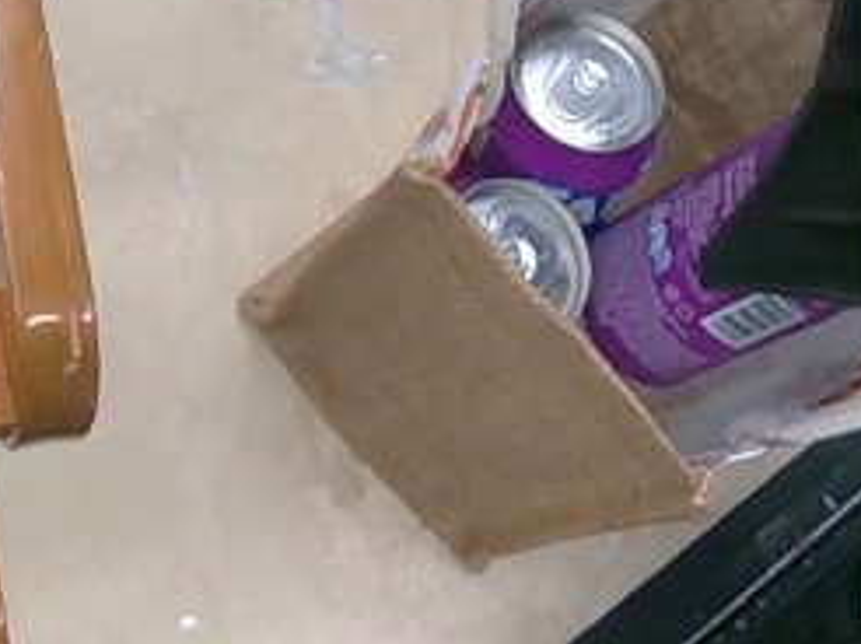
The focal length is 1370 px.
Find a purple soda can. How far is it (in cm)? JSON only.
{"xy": [582, 103], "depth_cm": 45.0}
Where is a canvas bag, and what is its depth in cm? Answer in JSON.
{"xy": [481, 407], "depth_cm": 44.9}
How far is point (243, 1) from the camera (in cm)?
52.7
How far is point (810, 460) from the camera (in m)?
0.64
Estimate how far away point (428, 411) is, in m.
0.47
